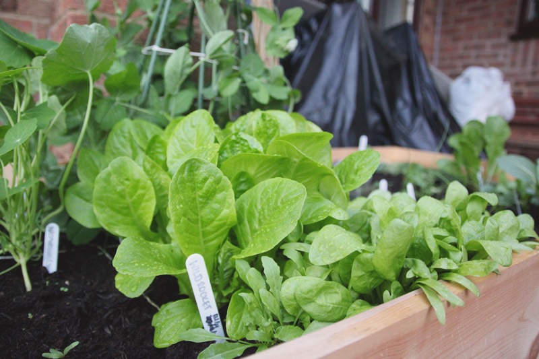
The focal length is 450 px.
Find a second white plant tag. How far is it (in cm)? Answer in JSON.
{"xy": [204, 295], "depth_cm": 49.4}
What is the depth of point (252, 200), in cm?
51.4
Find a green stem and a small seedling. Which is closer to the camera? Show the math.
Green stem: pixel (75, 151), depth ≈ 63.4 cm
Small seedling: pixel (58, 353), depth ≈ 48.2 cm
Comparison: 48.2 < 63.4
Closer: small seedling
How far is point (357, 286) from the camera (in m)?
0.476
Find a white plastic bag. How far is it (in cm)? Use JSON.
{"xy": [480, 95], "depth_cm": 228.5}
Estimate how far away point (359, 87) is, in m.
1.609
